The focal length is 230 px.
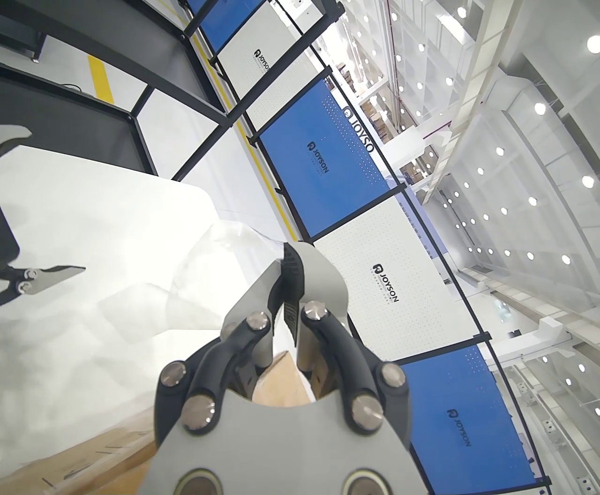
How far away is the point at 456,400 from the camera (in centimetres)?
184.3

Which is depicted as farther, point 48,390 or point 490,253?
point 490,253

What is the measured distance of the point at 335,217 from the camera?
2.303 metres

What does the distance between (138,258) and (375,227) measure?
2077 millimetres

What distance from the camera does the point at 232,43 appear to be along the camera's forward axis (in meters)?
2.787

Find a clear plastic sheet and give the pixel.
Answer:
[219,267]

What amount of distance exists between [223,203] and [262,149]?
1.279 meters

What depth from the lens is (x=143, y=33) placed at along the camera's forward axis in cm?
52.2

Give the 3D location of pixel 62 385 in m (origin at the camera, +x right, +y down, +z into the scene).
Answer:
(-0.239, 0.144, 0.234)

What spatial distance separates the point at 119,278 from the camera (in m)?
0.331

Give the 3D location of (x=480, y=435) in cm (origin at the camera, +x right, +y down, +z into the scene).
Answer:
(159.8, 152.4, 174.4)

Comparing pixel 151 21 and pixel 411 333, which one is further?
pixel 411 333

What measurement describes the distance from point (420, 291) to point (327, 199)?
122.1 cm

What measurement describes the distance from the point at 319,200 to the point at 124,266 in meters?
2.167

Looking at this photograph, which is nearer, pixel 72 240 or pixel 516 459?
pixel 72 240

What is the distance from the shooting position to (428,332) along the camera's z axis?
1956mm

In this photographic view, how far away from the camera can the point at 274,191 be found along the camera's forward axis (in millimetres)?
2526

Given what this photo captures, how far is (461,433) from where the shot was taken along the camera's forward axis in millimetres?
1814
